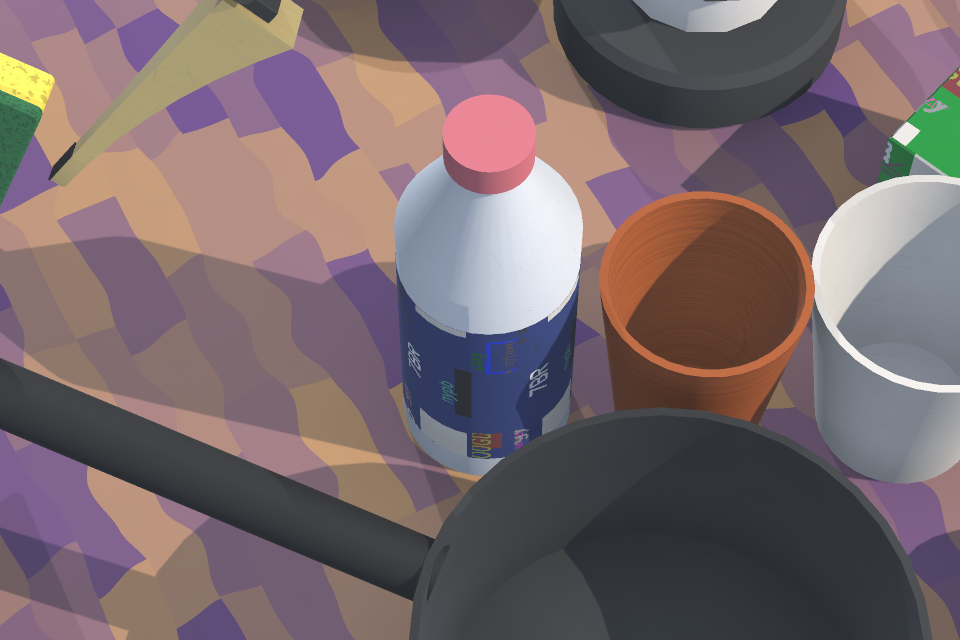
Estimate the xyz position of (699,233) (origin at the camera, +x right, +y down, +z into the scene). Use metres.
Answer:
(0.079, -0.031, 0.868)

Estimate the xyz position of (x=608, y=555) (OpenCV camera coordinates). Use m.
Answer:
(0.048, 0.088, 0.895)

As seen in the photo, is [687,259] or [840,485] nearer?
[840,485]

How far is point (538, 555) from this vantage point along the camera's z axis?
0.890 m

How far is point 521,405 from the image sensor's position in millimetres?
870

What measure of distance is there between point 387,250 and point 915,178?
0.219m

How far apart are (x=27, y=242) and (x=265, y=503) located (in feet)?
0.735

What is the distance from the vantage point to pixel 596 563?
893 mm

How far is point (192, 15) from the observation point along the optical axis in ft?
2.718

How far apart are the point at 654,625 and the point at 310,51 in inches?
11.56

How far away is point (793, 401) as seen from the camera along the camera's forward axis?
931 millimetres

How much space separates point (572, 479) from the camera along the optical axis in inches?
33.46

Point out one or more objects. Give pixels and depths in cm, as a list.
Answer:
- cup [703, 305]: 90.3 cm

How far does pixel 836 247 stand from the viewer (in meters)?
0.867

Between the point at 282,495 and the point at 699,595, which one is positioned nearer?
the point at 282,495

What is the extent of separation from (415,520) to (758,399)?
5.59 inches

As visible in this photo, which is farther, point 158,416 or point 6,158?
point 158,416

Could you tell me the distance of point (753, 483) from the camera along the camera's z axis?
0.847 metres
